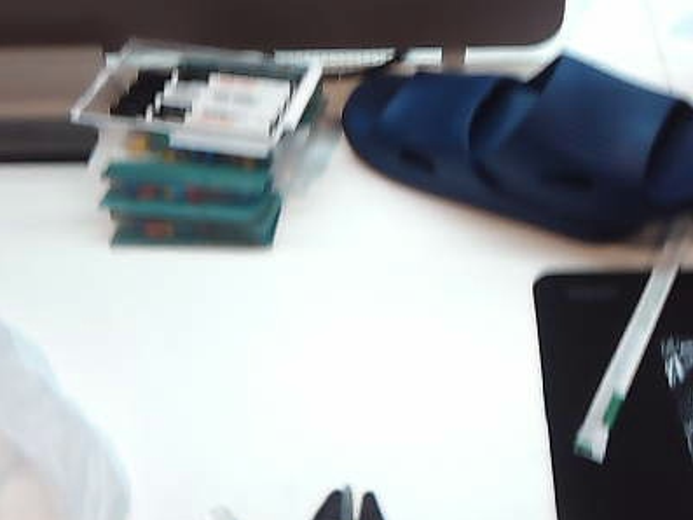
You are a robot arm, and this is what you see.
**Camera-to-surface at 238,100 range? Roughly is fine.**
Estimated at 64 centimetres.

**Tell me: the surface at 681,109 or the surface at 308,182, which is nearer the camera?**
It's the surface at 681,109.

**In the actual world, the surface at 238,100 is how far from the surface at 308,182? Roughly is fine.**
~9 centimetres

